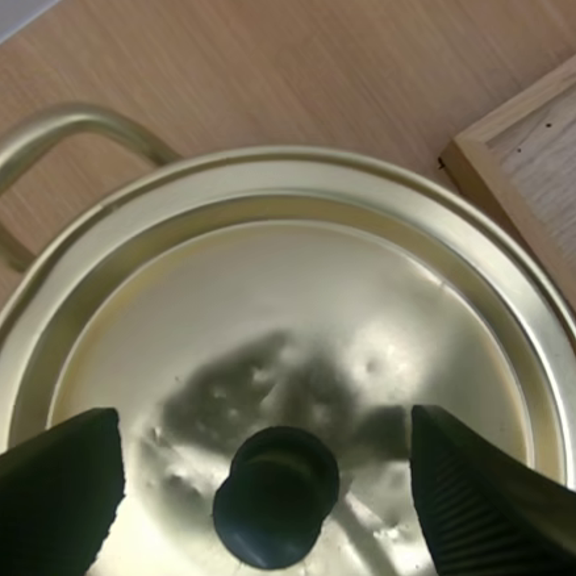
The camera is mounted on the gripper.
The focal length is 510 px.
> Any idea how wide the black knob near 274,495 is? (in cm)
Approximately 2.3 cm
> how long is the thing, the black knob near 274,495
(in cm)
Approximately 3.3 cm
